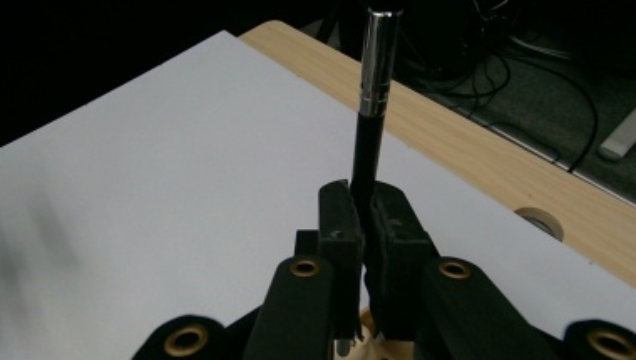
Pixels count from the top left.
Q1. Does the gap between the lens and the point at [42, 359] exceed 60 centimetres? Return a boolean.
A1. False

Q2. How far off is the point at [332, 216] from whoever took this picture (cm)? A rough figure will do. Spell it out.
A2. Nine centimetres

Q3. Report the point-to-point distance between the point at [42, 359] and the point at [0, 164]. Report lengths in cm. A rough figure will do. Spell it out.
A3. Thirty-one centimetres

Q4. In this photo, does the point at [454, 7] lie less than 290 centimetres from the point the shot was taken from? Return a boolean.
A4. True

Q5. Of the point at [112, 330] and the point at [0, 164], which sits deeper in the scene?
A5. The point at [0, 164]

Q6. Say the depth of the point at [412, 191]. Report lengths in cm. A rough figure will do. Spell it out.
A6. Thirty-seven centimetres

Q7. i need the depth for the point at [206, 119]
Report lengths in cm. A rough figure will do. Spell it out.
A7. Forty-eight centimetres

